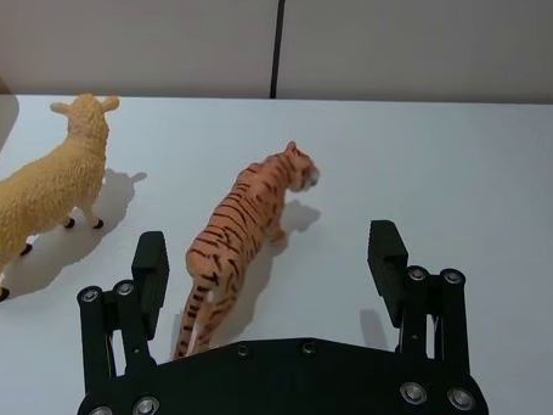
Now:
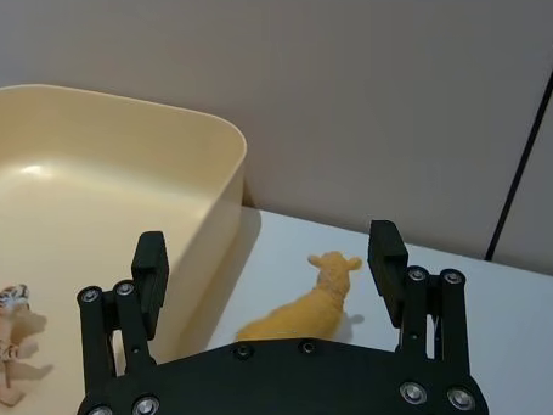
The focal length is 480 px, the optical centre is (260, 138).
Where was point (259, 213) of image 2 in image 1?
[15, 98]
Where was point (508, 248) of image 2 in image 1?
[289, 82]
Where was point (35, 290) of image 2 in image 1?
out of view
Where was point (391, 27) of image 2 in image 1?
out of view
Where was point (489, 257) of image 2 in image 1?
[273, 94]
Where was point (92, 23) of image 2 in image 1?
out of view
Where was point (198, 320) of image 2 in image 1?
out of view
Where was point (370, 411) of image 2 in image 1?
on the gripper
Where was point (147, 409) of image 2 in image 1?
on the gripper
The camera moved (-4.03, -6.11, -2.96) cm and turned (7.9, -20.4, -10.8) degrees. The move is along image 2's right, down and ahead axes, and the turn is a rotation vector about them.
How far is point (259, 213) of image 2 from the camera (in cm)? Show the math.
Match in image 1: (15, 98)
Lens distortion: small
With the camera's turn undone = (15, 98) rotated by (-7.9, 20.4, 10.8) degrees = (209, 140)
Disparity in y = 140 − 213 = -73 px
Pixels from centre = 140 − 138 = 2 px
Depth = (focal length × move down − pixels from centre × move ahead) / disparity = (480 × (-6.11) − 2 × (-2.96)) / (-73) = (-2932.8 − (-5.92)) / (-73) = -2926.88 / (-73) = 40.1 cm
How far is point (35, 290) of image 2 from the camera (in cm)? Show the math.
Match in image 1: out of view, so can't triangulate
Estimated depth ≈ 32.2 cm
